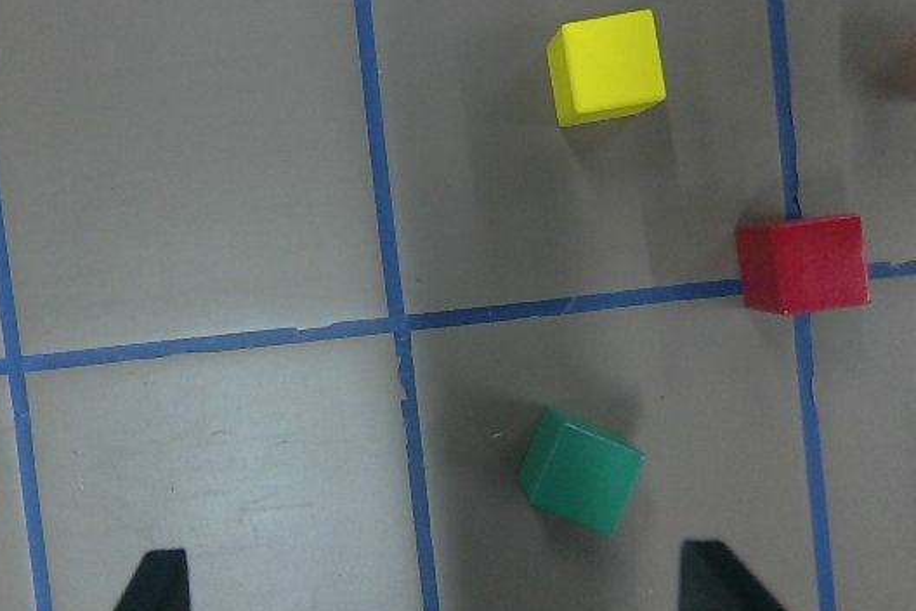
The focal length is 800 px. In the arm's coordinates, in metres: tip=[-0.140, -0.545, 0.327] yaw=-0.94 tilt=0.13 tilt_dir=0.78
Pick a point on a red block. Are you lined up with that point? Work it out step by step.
Red block: pixel (802, 266)
Spot straight below the gripper: (402, 377)
Gap right in the picture ≈ 0.214 m
Gap up in the picture ≈ 0.061 m
Picture right, in the arm's axes = (cos(yaw), sin(yaw)) = (cos(-0.94), sin(-0.94)) = (0.590, -0.808)
Picture up, in the arm's axes = (-sin(yaw), cos(yaw)) = (0.808, 0.590)
Move = gap right × picture right + gap up × picture up = 0.214 × (0.590, -0.808) + 0.061 × (0.808, 0.590) = (0.176, -0.137) m
Target = tip + move = (-0.140, -0.545) + (0.176, -0.137) = (0.036, -0.682) m
Distance to move = √(0.176² + (-0.137)²) = 0.223 m
Lined up (within 0.02 m)? 0.223 ≥ 0.02, so no
